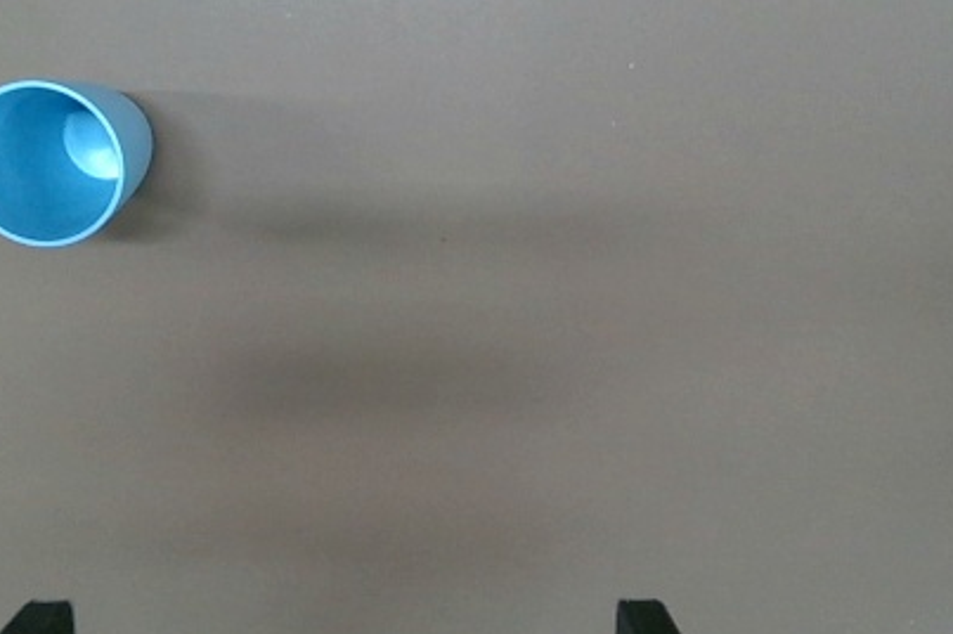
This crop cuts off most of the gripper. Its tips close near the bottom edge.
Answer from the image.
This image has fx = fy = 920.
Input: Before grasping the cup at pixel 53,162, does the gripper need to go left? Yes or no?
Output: Yes.
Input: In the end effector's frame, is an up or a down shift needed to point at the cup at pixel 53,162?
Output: Up.
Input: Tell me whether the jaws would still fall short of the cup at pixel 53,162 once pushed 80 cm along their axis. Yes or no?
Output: No.
